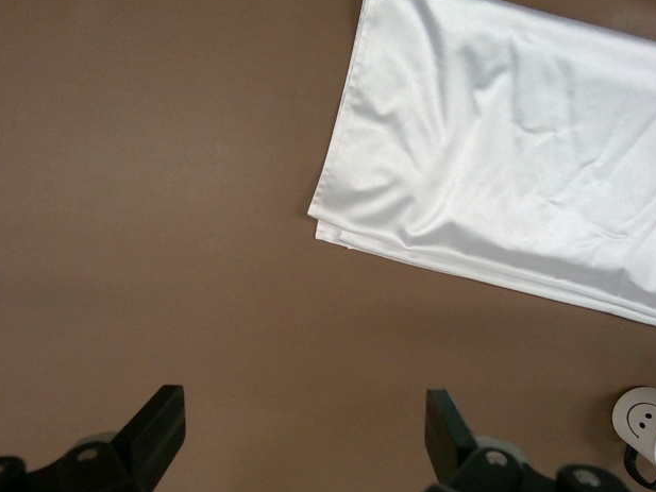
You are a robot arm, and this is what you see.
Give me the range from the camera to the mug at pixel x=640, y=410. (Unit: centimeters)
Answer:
About 53.6 centimeters.
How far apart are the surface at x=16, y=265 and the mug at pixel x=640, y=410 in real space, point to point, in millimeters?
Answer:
Somewhere around 861 millimeters.
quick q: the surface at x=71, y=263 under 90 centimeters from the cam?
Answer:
Yep
